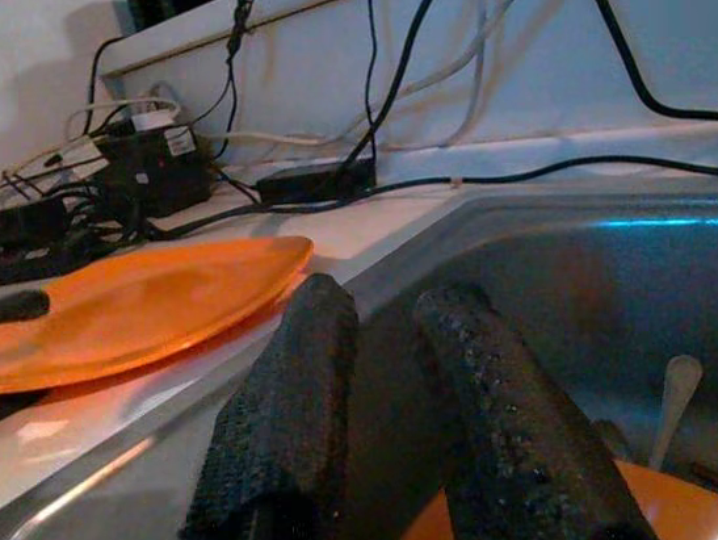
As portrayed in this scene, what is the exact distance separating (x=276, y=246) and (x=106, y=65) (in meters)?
0.624

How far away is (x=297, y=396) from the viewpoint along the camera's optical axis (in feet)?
0.217

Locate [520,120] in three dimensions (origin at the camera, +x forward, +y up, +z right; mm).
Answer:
(473, 136, 146)

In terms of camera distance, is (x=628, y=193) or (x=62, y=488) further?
(x=628, y=193)

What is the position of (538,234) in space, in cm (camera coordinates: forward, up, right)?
(38.3, 2.6, 13.1)

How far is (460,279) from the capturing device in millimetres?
373

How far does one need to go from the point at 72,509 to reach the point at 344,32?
47.7cm

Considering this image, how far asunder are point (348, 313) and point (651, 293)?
33.8 centimetres

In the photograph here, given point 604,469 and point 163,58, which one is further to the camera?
point 163,58

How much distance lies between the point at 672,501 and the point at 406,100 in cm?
39.6

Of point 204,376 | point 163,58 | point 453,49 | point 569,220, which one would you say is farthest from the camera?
point 163,58

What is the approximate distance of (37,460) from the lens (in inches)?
9.23

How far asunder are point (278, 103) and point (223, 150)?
5.19 inches

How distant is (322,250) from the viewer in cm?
43.4

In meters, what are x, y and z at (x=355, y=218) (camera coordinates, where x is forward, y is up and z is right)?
(0.493, 0.048, -0.004)

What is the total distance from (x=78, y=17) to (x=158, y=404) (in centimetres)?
79.2

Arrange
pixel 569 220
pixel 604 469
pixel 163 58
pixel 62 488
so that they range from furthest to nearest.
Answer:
pixel 163 58 → pixel 569 220 → pixel 62 488 → pixel 604 469

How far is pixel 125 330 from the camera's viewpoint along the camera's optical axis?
12.50 inches

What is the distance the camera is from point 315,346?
0.254ft

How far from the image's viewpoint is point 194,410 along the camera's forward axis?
242mm

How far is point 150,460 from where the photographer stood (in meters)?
0.215

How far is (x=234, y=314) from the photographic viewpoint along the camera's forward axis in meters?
0.299

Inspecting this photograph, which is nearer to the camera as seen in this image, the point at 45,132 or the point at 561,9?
the point at 561,9
